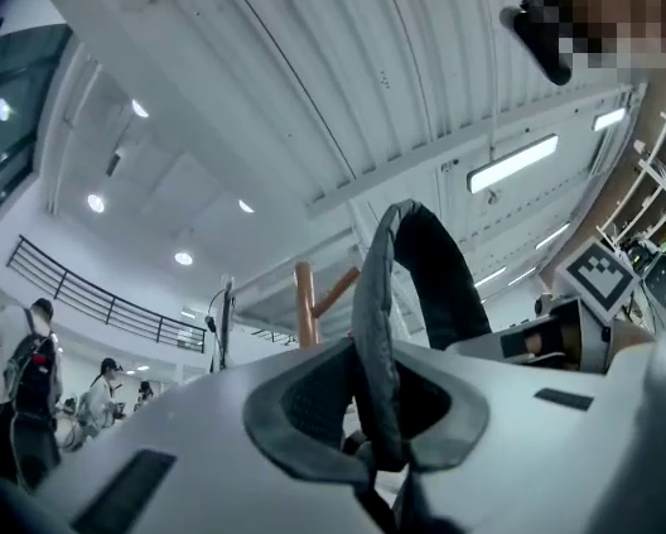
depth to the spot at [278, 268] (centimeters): 60.6
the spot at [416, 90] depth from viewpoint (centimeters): 89.8
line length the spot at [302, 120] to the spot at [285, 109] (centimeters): 12.6
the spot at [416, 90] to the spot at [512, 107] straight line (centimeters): 112.2
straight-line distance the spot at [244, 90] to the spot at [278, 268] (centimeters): 106.2
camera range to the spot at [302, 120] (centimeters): 101.7
